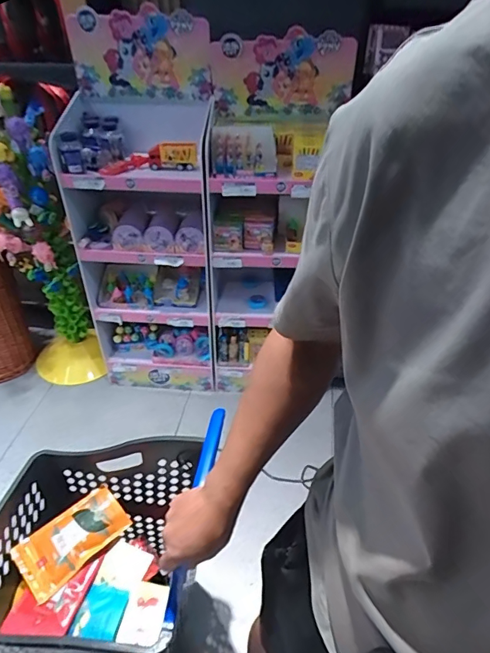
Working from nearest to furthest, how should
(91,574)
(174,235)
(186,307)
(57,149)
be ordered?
(91,574)
(57,149)
(174,235)
(186,307)

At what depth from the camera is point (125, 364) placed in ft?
5.810

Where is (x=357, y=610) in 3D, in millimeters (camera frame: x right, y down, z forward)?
(91, 229, 354)

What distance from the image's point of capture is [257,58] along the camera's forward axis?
1.201 metres

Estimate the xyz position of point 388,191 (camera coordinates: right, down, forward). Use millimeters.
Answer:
(80, -76, 242)

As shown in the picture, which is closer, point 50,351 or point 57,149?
point 57,149

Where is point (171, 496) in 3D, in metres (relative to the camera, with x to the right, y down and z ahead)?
(-0.176, 0.408, 1.051)

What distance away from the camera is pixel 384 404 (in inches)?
10.97

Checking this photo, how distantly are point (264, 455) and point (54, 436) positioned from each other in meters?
1.314

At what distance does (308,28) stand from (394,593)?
4.132 ft

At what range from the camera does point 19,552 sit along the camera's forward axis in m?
0.961

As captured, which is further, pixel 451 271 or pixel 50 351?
pixel 50 351

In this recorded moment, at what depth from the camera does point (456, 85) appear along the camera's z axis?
0.694ft

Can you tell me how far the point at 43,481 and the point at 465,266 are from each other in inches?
42.35

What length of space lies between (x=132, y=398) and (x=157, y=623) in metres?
0.958

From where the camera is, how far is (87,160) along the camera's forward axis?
127.5 centimetres

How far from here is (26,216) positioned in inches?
53.34

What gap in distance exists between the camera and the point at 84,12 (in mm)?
1078

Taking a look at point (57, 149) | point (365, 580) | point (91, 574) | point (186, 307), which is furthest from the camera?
point (186, 307)

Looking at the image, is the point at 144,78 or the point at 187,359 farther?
the point at 187,359

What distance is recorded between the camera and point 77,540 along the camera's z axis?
0.962 m

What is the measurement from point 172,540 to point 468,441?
41.6cm

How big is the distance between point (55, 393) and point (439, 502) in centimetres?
174.1
